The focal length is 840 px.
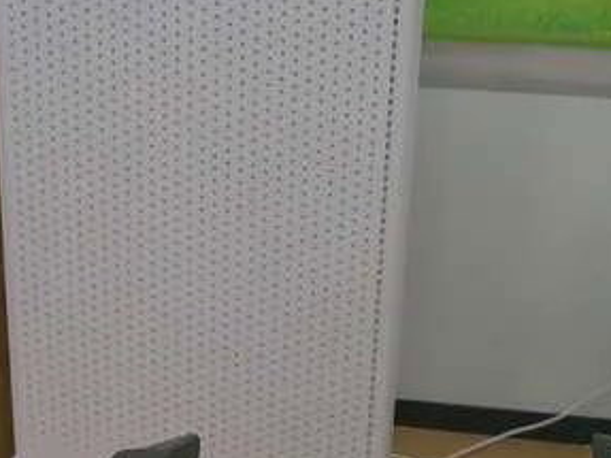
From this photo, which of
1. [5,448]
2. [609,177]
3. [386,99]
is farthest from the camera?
[609,177]

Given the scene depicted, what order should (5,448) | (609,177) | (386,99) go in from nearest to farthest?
(386,99) → (5,448) → (609,177)

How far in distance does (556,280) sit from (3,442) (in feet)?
3.37

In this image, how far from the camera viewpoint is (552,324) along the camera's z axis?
1625mm

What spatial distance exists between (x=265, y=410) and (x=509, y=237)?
2.169ft

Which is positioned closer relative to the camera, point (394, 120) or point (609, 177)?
point (394, 120)

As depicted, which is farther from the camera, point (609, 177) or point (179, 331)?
point (609, 177)

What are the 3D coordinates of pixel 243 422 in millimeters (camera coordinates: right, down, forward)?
(-87, 277, 1192)

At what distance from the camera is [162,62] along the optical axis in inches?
43.20

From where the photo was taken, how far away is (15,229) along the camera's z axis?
1186mm

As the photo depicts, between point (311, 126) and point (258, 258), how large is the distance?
0.631 ft

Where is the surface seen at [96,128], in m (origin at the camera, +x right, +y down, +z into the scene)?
(-0.275, -0.132, 1.132)

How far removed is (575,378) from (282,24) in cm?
98.5

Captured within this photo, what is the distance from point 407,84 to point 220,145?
0.840ft

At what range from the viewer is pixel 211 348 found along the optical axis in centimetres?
117.4

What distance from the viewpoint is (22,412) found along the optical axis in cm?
125.1

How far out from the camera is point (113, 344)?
1198mm

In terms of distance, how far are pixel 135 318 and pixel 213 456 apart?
0.763ft

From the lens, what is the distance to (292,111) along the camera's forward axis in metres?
1.08

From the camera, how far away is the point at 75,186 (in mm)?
1155

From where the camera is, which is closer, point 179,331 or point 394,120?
point 394,120

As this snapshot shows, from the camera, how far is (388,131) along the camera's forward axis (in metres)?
1.07

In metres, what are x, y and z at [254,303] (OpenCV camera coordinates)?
(-0.068, 0.103, 1.149)
